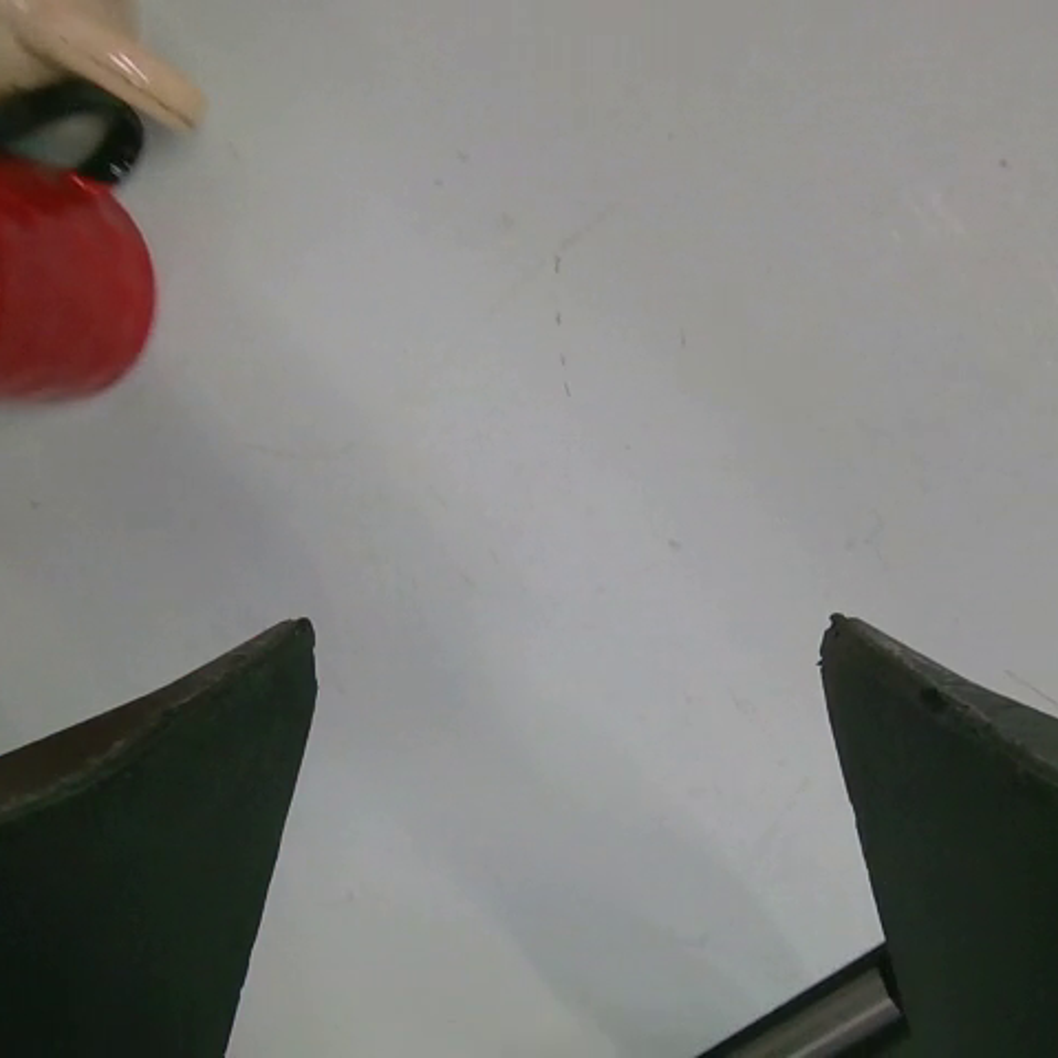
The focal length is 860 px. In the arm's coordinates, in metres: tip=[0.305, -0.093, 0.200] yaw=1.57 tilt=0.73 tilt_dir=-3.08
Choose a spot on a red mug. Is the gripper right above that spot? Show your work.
Red mug: pixel (9, 274)
Where the gripper would land: (604, 505)
Offset right in the image ≈ -0.171 m
Offset up in the image ≈ 0.079 m
Image right, in the arm's axes = (cos(yaw), sin(yaw)) = (cos(1.57), sin(1.57)) = (0.001, 1.000)
Image up, in the arm's axes = (-sin(yaw), cos(yaw)) = (-1.000, 0.001)
Move = offset right * image right + offset up * image up = -0.171 * (0.001, 1.000) + 0.079 * (-1.000, 0.001) = (-0.079, -0.171) m
Goal = tip + move = (0.305, -0.093) + (-0.079, -0.171) = (0.226, -0.264) m
Distance to move = sqrt((-0.079)^2 + (-0.171)^2) = 0.188 m
Lined up (within 0.02 m)? 0.188 >= 0.02, so no
